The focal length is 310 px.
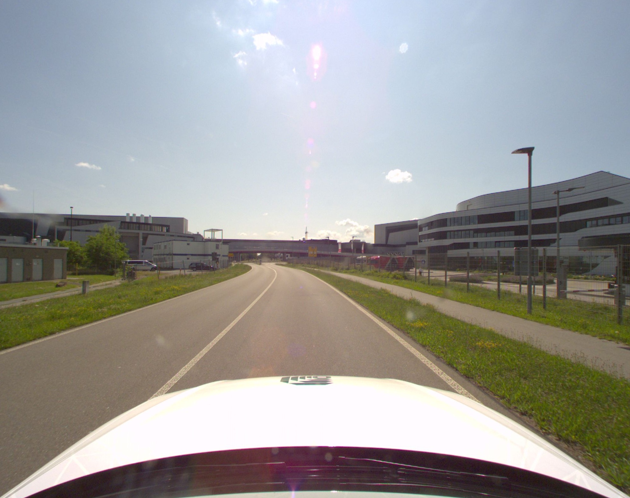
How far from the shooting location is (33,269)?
91.4ft

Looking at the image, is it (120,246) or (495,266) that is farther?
(120,246)

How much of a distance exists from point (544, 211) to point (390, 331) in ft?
316

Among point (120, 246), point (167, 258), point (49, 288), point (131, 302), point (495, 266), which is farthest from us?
point (167, 258)

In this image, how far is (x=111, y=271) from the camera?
43.6m

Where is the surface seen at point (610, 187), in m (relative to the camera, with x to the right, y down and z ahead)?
(62.47, -12.77, 68.93)

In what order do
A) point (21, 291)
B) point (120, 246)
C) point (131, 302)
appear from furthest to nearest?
point (120, 246)
point (21, 291)
point (131, 302)

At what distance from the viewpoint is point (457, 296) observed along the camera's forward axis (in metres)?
13.7

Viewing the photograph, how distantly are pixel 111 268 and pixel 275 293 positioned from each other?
44125 mm

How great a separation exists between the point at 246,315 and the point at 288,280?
1427 cm

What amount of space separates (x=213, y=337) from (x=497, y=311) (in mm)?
9202

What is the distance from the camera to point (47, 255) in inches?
1157

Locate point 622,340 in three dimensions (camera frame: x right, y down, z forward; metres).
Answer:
(6.41, 1.89, 6.73)

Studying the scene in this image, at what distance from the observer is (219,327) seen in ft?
23.2

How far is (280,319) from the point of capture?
795 cm

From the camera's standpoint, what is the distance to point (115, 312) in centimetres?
885

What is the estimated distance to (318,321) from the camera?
302 inches

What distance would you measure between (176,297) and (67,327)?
6.10m

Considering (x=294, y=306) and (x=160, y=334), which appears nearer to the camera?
(x=160, y=334)

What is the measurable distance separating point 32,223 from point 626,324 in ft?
145

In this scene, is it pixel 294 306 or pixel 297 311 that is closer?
pixel 297 311

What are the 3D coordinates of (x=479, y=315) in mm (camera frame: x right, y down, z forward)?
(4897, 1960, 9447)

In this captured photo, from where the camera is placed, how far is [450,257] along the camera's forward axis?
58.9 feet
